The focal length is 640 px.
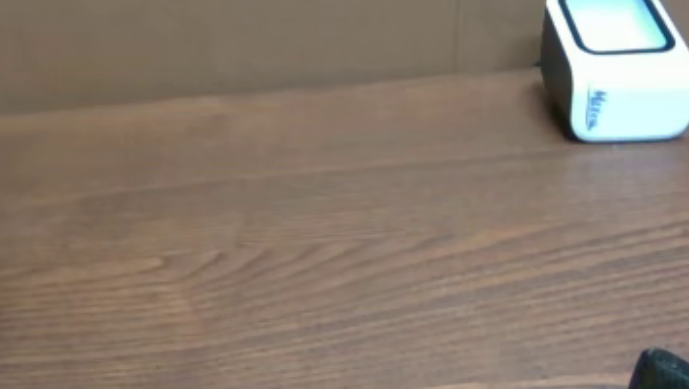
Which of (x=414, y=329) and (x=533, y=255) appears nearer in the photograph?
(x=414, y=329)

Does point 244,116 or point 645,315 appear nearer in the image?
point 645,315

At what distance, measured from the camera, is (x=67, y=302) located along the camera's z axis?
1.210ft

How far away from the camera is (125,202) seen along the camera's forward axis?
0.460 m

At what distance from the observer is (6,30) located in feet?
1.890

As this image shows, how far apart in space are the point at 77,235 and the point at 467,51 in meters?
0.407

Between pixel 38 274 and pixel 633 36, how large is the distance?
46.7cm

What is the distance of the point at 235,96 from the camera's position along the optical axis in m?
0.612

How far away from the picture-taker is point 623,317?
0.351 meters

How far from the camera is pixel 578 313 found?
354mm

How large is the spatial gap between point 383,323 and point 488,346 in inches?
2.16

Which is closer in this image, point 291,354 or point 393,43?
point 291,354

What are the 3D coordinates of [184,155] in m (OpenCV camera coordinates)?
(-0.133, -0.032, 0.515)

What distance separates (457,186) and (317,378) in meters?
0.198

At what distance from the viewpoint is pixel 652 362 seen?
0.091 metres

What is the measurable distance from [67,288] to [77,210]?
0.293 ft

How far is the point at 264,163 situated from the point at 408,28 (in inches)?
8.56

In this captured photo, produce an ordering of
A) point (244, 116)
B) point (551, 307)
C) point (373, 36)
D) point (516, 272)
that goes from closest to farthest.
point (551, 307)
point (516, 272)
point (244, 116)
point (373, 36)

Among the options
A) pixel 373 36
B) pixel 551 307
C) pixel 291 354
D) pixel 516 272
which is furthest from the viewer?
pixel 373 36

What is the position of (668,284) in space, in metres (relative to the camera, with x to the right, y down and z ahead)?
(0.178, 0.049, 0.372)

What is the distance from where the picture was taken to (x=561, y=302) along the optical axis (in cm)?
36.1

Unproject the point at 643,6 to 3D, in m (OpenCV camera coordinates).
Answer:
(0.239, -0.152, 0.527)

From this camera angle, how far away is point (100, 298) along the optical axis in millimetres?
370
